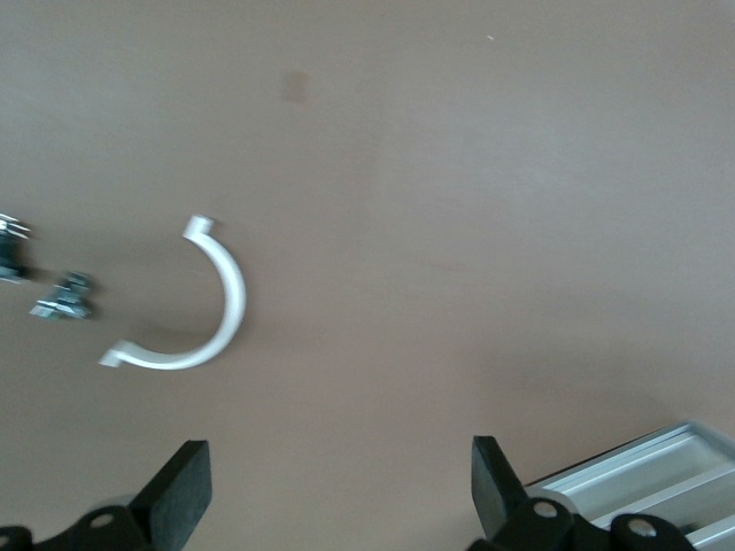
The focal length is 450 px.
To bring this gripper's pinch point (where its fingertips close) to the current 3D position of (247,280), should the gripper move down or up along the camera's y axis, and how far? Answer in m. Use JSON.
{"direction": "up", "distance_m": 0.062}

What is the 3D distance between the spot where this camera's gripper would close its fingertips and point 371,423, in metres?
0.40

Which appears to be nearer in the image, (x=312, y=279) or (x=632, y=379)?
(x=312, y=279)

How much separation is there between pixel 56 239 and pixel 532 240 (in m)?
0.52

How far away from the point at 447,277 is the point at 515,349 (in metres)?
0.13

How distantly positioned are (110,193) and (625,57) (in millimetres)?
573

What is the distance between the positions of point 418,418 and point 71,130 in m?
0.50

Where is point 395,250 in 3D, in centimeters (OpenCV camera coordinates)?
(2.8, -3.4, 50.4)

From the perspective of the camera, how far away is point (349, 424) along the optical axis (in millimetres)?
543

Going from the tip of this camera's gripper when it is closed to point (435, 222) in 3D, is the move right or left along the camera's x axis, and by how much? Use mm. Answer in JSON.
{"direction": "right", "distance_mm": 83}

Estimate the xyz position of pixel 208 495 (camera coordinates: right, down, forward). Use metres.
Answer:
(-0.056, 0.074, 0.152)

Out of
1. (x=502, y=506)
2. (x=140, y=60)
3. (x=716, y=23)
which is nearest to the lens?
(x=502, y=506)

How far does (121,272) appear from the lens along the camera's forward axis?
1.570 ft

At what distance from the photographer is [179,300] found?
1.612 feet

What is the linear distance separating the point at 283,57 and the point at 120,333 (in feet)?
1.13

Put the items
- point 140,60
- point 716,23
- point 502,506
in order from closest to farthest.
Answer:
point 502,506
point 140,60
point 716,23

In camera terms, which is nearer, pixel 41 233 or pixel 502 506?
pixel 502 506

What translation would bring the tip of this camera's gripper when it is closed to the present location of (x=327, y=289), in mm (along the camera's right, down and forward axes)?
(-39, -52, 341)

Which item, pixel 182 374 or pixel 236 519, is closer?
pixel 182 374

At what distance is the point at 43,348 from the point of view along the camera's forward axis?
19.17 inches

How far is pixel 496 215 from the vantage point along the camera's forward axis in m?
0.51

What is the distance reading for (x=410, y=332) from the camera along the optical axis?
20.71 inches

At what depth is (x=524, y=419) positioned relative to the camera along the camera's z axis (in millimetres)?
566

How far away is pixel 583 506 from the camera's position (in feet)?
1.85

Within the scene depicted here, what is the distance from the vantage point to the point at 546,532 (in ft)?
0.32

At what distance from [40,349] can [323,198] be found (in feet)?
1.16

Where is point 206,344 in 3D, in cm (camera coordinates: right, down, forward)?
(-18.6, 7.3, 50.0)
